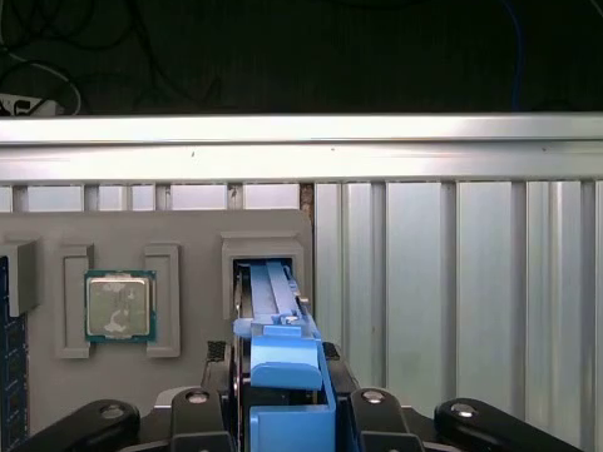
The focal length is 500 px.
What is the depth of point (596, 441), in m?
0.278
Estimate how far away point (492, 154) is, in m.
0.276
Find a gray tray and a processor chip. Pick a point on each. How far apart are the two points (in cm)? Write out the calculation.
Gray tray: pixel (194, 228), depth ≈ 26.6 cm
Processor chip: pixel (119, 306), depth ≈ 25.3 cm
Offset in the image plane ≈ 5.3 cm
Depth offset = 26.6 - 25.3 = 1.3 cm
Distance = sqrt(offset in the image plane^2 + depth offset^2) = sqrt(5.3^2 + 1.3^2) = 5.5 cm
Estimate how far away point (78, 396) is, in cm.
26.5
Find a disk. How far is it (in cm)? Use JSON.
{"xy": [281, 361], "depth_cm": 12.6}
